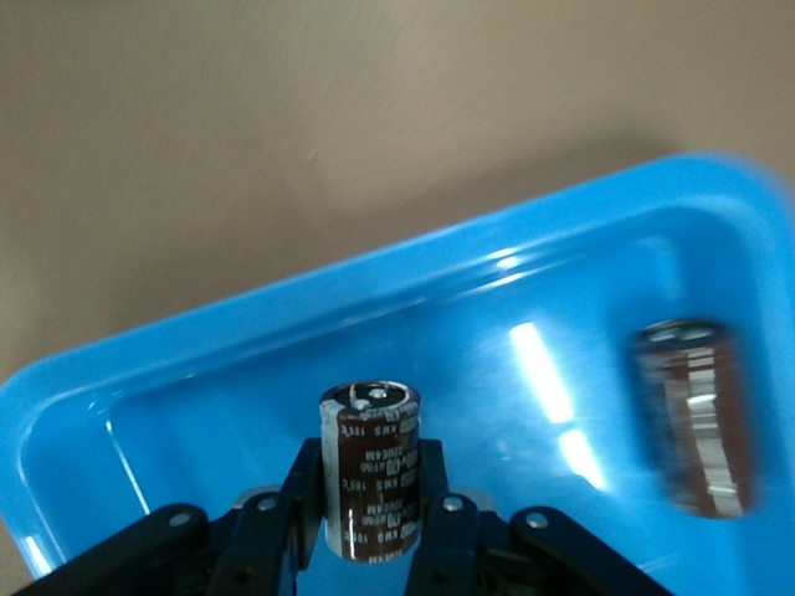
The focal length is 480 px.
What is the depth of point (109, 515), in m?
0.172
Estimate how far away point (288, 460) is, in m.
0.180
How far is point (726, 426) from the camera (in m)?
0.152
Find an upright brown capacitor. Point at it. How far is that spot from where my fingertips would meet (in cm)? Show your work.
Where the fingertips would meet: at (371, 485), depth ≈ 16.4 cm
Upright brown capacitor: at (369, 463), depth ≈ 13.3 cm
Forward = object depth - fingertip depth = 13.3 - 16.4 = -3.1 cm
Right of the fingertips ≈ 0.2 cm
Down from the fingertips ≈ -1.8 cm
Straight-line distance = √(forward² + right² + down²) = √((-3.1)² + 0.2² + (-1.8)²) = 3.6 cm
